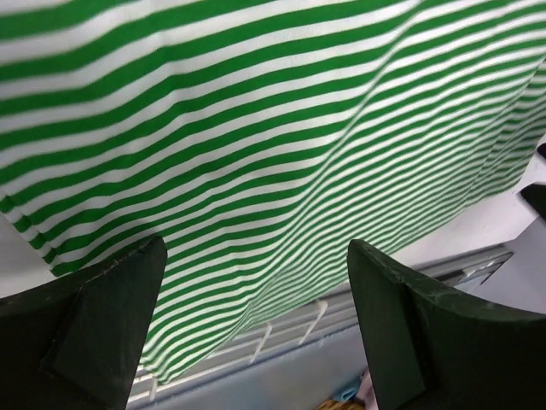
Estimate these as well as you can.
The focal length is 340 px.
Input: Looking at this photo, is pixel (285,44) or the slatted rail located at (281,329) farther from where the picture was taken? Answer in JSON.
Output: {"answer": "slatted rail located at (281,329)"}
